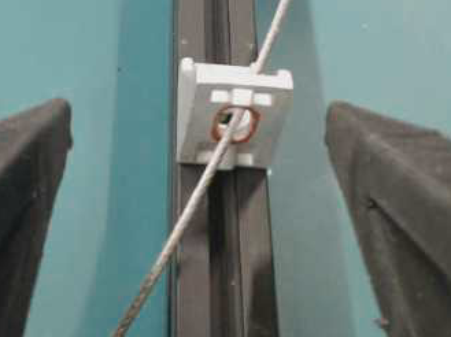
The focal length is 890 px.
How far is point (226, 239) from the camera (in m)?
0.185
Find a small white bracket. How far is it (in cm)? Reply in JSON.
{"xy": [213, 91], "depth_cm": 17.3}
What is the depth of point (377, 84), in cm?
26.5
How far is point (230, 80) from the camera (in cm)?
17.2
